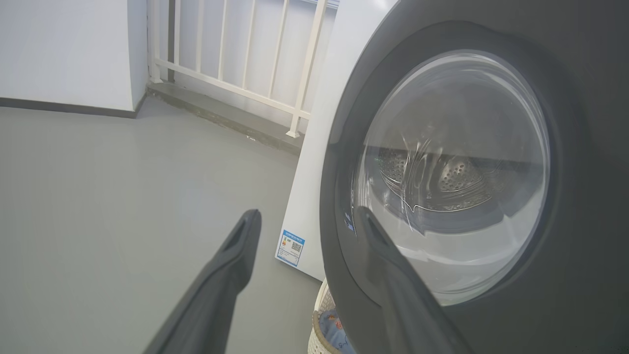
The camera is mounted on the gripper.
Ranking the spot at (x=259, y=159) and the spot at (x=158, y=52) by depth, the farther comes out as the spot at (x=158, y=52).
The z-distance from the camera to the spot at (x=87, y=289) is 50 centimetres.
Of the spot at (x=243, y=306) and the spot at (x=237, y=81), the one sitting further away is the spot at (x=237, y=81).
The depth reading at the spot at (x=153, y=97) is 155 centimetres.
